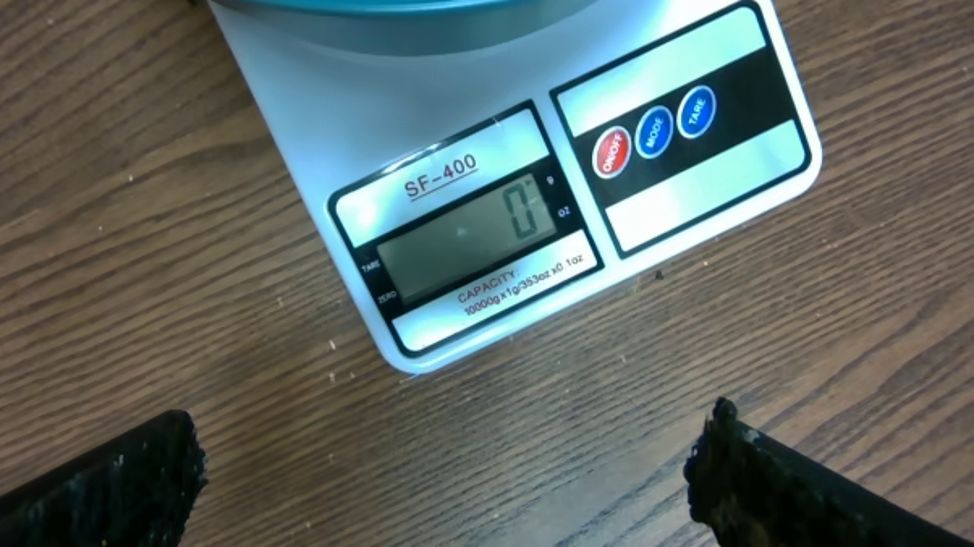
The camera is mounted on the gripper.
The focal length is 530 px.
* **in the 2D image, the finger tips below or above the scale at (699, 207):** below
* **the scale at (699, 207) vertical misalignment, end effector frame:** up 1.4 cm
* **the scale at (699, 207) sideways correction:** right 7.6 cm
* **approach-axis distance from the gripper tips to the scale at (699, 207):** 8.3 cm
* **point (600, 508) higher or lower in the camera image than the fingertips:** lower
